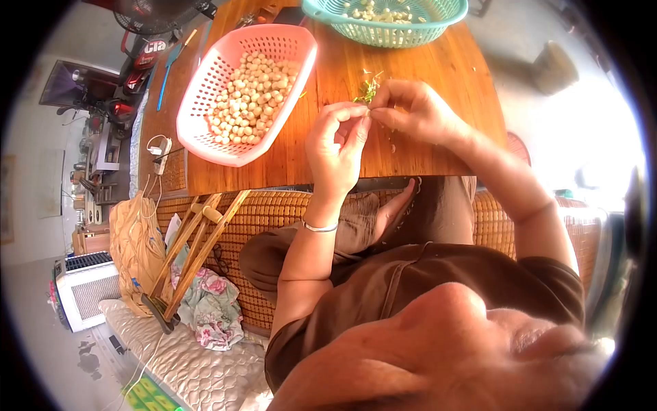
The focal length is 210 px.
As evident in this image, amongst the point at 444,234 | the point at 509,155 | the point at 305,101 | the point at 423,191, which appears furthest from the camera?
the point at 423,191

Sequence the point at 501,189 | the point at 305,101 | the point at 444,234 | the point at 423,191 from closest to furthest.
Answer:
the point at 501,189 < the point at 305,101 < the point at 444,234 < the point at 423,191

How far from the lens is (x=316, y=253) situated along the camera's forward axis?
0.36 metres

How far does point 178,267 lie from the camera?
75.5 centimetres

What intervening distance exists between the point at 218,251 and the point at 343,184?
2.099 feet

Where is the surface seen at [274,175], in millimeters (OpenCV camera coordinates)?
(-81, -64, 356)

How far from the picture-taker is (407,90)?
20.1cm

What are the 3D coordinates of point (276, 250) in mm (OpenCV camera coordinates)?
(-100, 86, 469)

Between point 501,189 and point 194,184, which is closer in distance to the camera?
point 501,189

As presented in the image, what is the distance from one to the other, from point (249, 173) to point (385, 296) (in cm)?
31.1

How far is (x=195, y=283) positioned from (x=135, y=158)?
1.03 metres

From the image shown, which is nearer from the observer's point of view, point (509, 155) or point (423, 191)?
point (509, 155)

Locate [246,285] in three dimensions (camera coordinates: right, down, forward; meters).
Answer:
(-0.266, 0.262, 0.693)

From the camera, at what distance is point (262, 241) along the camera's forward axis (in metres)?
0.48

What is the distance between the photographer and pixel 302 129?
13.30 inches

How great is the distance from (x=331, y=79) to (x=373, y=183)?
2.203ft

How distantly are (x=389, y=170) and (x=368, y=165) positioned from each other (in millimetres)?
34

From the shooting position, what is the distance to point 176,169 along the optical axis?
81.3cm

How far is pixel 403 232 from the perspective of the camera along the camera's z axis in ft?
1.59

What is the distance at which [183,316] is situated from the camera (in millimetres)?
731

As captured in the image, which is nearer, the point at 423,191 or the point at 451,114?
the point at 451,114

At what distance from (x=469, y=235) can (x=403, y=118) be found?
1.243 feet

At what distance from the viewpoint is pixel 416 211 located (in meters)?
0.48
